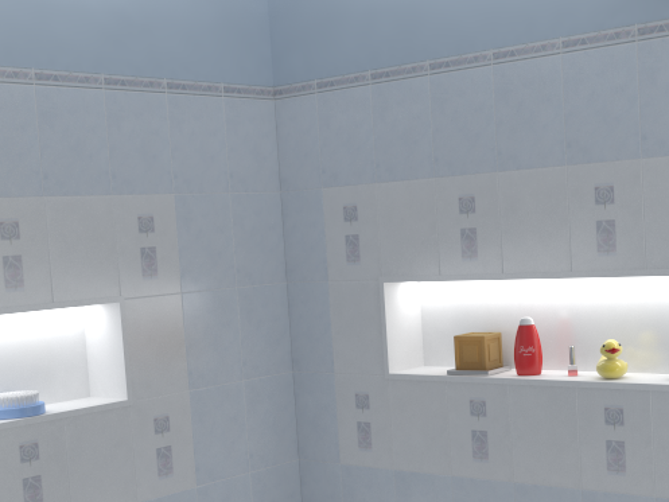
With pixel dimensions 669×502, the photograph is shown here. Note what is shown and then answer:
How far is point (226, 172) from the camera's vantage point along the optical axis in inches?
167

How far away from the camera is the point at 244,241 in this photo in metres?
4.29

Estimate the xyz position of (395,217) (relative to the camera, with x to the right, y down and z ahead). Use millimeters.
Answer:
(207, -113, 4075)

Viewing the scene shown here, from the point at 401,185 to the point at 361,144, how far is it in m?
0.23

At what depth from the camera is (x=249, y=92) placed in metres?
4.34

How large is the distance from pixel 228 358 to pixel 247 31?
1167mm

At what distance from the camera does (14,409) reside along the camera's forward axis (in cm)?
361

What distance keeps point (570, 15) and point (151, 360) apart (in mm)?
1726

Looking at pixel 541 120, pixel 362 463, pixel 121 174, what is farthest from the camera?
pixel 362 463

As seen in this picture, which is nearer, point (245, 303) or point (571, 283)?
point (571, 283)

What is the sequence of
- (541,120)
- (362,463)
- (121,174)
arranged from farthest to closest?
(362,463)
(121,174)
(541,120)

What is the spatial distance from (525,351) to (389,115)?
3.05 feet

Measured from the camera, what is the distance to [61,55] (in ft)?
12.4

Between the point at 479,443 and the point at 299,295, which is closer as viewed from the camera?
the point at 479,443

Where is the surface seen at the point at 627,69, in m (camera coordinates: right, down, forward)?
(0.85, -0.53, 3.46)

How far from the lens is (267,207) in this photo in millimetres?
4386

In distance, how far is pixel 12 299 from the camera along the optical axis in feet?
11.8

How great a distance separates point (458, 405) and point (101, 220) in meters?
1.30

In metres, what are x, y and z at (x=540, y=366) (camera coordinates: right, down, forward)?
(0.67, 0.37, 3.81)

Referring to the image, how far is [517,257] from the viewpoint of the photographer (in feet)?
12.3

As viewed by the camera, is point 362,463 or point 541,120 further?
point 362,463

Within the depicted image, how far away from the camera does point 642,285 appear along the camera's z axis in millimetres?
3666

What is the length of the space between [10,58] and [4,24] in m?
0.10
